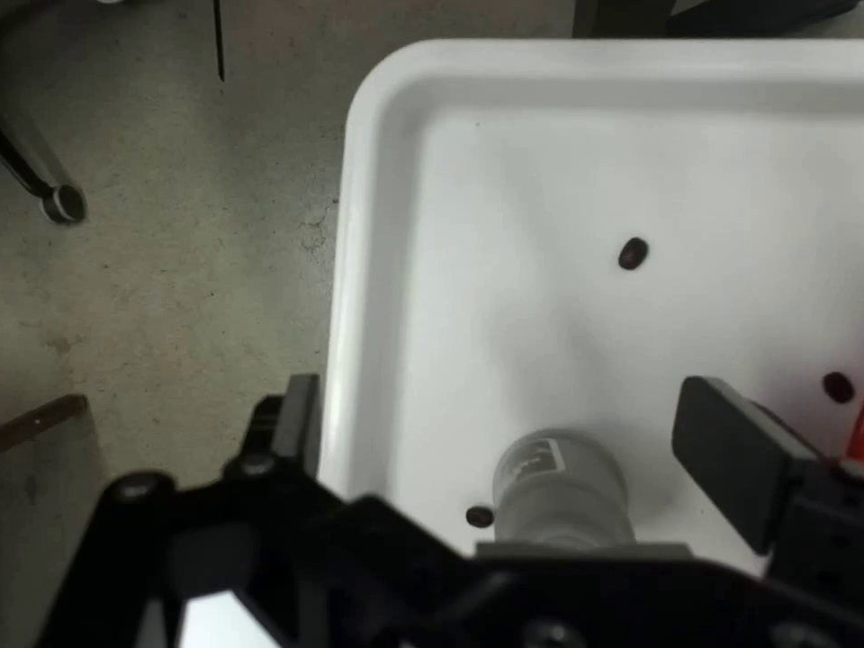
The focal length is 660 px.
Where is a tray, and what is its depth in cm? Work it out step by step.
Pixel: (748, 151)
Opposite edges: (626, 474), (654, 41)
Apparent size = √((654 - 626)² + (474 - 41)²) = 434 px
Physical size ≈ 14.1 cm
Depth = focal length × physical size / apparent size = 660 × 14.1 / 434 = 21.4 cm
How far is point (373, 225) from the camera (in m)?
0.234
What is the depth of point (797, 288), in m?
0.213
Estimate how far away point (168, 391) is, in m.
1.128
